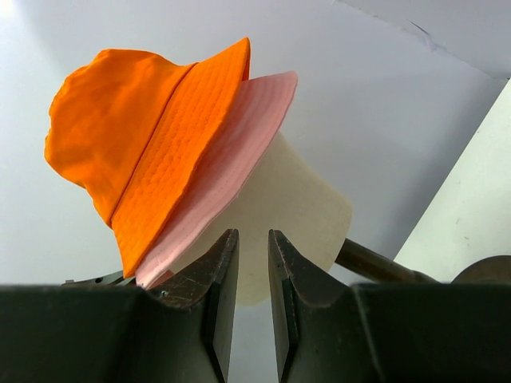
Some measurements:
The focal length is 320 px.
Query: Spin the picture a full turn in its own plane. Which side of the pink brim near <263, 100> is the orange hat near <137, 117> on then, right or left? Return JSON.
Result: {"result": "left"}
Query: Using clock directions with 12 straight ahead, is the orange hat near <137, 117> nearer 3 o'clock or 9 o'clock for someone in front of the camera facing it? Return JSON.
Result: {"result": "3 o'clock"}
